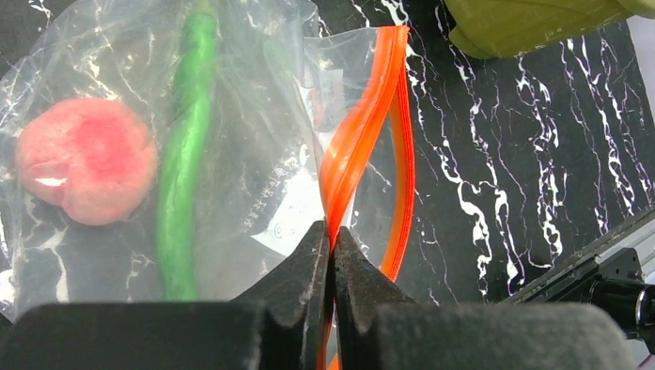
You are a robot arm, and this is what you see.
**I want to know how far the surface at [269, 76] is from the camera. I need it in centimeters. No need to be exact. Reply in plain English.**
Relative to the camera, the surface at [269, 76] sits at a depth of 32 centimeters.

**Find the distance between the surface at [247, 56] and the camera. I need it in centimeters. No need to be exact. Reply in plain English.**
The surface at [247, 56] sits 32 centimeters from the camera.

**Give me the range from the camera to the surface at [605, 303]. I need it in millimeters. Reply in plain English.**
Relative to the camera, the surface at [605, 303] sits at a depth of 437 millimeters.

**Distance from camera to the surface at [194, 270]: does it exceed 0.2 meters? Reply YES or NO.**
YES

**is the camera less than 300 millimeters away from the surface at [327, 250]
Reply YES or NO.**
YES

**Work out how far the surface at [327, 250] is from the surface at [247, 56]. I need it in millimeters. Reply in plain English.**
The real-world distance between the surface at [327, 250] and the surface at [247, 56] is approximately 238 millimeters.

